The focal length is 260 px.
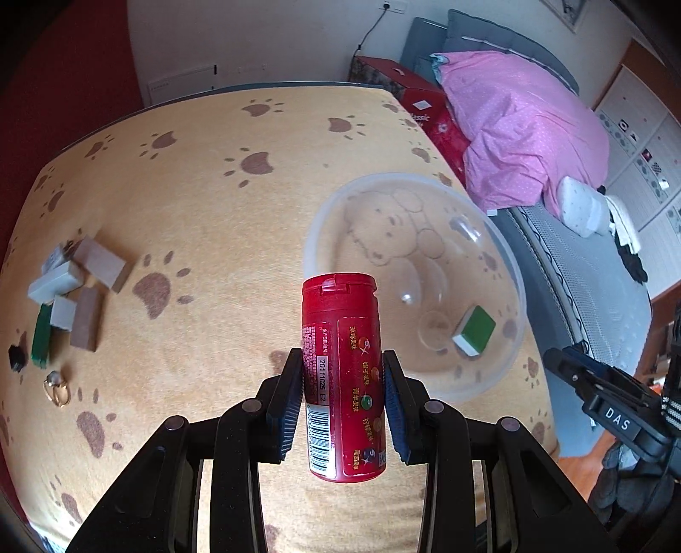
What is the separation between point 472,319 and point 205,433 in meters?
0.22

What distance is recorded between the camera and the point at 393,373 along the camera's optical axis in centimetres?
9.5

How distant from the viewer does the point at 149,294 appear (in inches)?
7.54

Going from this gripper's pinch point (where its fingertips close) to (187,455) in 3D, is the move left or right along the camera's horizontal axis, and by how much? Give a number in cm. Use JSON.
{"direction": "left", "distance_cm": 4.5}

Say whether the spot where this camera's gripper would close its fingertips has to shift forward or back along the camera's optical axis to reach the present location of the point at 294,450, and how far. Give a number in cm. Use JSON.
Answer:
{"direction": "forward", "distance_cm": 4.0}

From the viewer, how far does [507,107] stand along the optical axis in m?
0.75

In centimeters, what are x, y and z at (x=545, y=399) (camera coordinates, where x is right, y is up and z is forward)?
(24.2, -13.2, 22.1)

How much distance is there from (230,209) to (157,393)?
0.19m

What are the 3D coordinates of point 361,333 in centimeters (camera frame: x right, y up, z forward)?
(0.8, -1.7, 10.0)

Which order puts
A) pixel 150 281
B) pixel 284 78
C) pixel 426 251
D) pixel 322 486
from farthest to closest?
pixel 284 78, pixel 426 251, pixel 150 281, pixel 322 486

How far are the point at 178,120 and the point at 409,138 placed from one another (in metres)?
0.36

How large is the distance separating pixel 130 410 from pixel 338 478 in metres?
0.19

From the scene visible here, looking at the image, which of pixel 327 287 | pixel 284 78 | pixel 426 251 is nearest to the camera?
pixel 327 287

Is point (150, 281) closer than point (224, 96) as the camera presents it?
Yes

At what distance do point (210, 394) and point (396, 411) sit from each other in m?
0.16

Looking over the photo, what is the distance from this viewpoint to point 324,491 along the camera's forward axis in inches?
6.29

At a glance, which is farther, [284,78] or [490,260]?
[284,78]

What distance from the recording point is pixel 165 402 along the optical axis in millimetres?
162

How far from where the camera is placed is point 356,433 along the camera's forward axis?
0.09 meters

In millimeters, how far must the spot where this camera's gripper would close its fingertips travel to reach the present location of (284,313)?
94

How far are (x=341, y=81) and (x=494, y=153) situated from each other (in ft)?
3.31

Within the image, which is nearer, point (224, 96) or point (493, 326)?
point (493, 326)

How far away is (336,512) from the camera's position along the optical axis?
0.502 ft

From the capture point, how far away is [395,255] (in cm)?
25.2

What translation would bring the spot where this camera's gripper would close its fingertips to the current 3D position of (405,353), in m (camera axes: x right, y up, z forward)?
(0.055, -0.021, 0.085)

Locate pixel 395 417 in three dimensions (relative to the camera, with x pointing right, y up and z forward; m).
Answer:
(0.019, -0.045, 0.083)

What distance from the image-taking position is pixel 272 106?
0.32 metres
